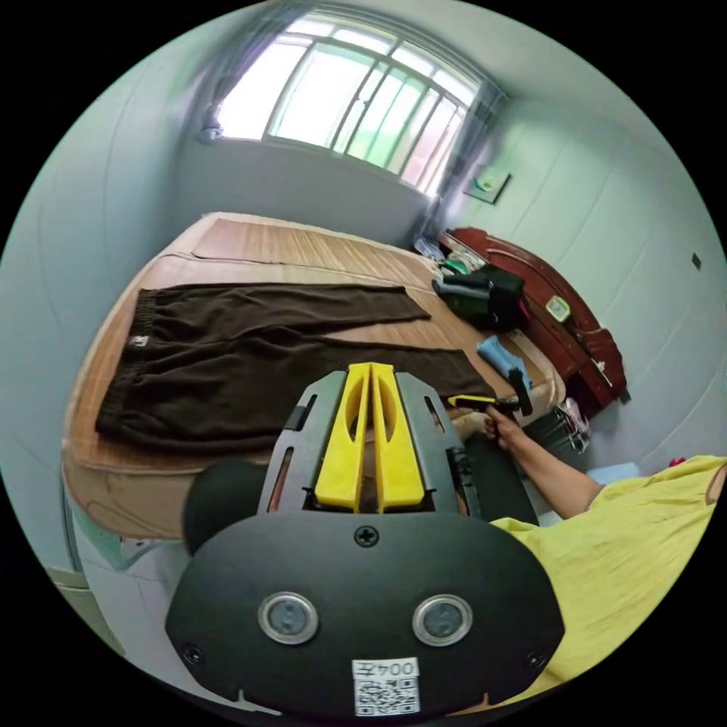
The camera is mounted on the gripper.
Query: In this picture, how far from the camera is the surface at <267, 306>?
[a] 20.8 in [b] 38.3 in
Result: [a] 20.8 in
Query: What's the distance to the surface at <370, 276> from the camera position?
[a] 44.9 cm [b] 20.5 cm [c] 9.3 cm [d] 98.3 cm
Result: [d] 98.3 cm
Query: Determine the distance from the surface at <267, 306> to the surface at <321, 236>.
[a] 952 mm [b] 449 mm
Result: [a] 952 mm
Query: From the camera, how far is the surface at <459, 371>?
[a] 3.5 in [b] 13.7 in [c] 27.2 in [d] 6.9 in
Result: [c] 27.2 in
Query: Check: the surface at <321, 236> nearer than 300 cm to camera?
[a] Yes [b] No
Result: [a] Yes
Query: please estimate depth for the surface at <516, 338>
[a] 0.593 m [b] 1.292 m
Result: [b] 1.292 m
